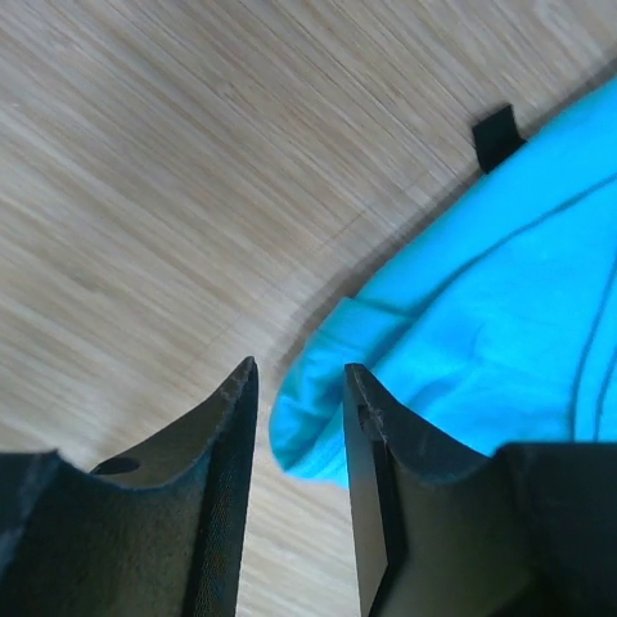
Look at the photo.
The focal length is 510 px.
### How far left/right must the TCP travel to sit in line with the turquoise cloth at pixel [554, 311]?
Something like 3.9 in right.

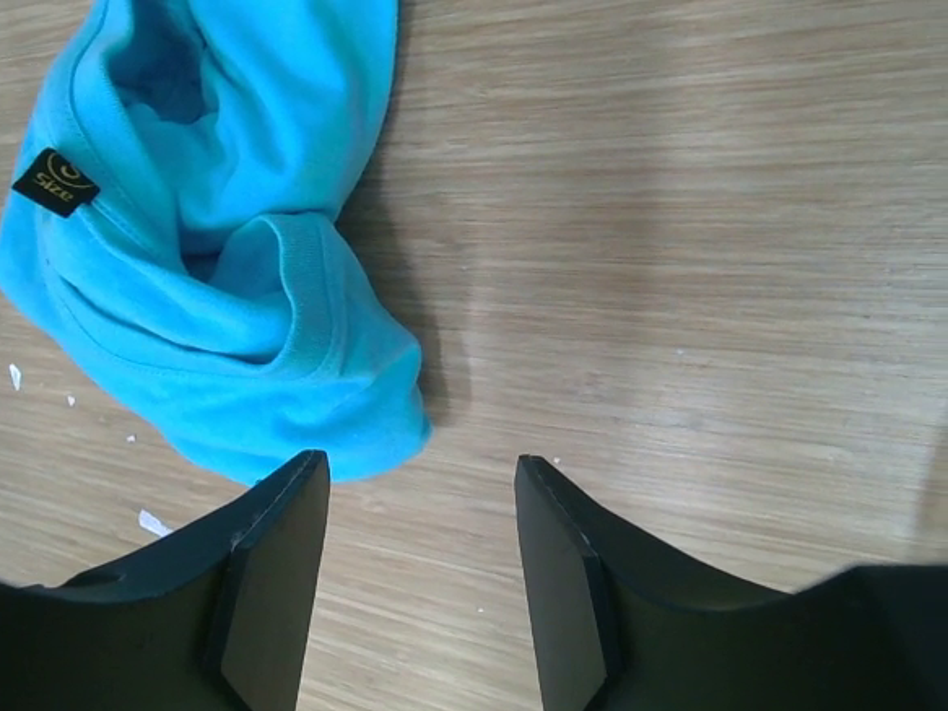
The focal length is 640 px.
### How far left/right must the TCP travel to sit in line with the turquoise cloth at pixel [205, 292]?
Something like 2.5 in left.

